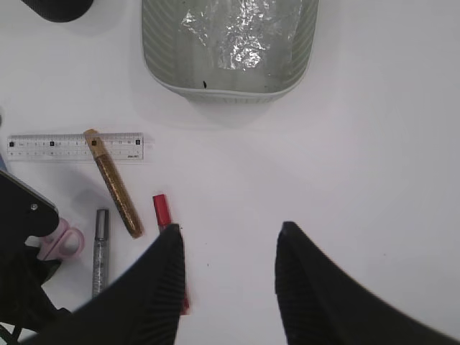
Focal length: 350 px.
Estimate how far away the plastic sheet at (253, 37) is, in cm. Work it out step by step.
Actual size: about 10.8 cm
Opposite edges: (196, 37), (293, 37)
Size in the image = 293 - 196 = 97 px
Depth = focal length * actual size / size in the image = 350 * 10.8 / 97 = 39.0 cm
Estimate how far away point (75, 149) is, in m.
0.40
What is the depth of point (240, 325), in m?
0.38
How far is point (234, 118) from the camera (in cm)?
39.6
